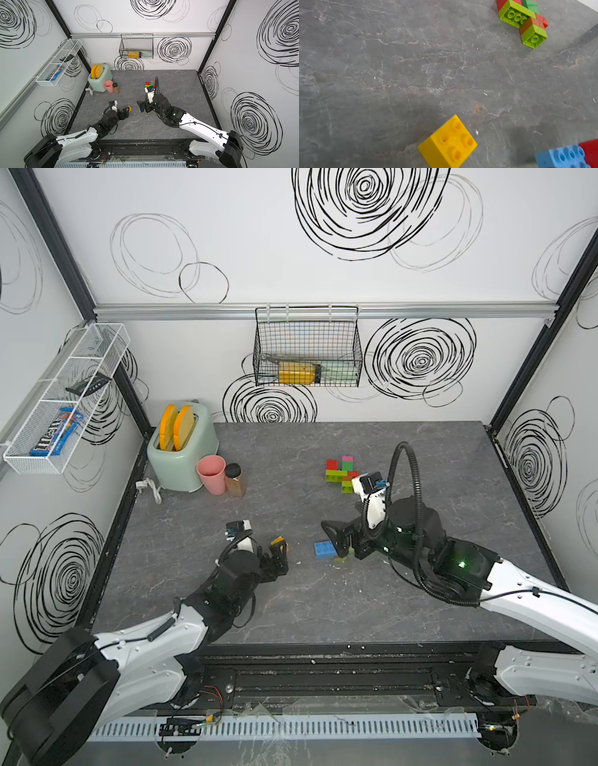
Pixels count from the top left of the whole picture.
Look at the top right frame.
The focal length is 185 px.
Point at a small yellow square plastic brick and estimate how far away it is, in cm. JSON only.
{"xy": [447, 145], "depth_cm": 14.9}
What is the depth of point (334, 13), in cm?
19.9
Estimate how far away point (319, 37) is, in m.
0.180
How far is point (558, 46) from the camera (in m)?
0.414
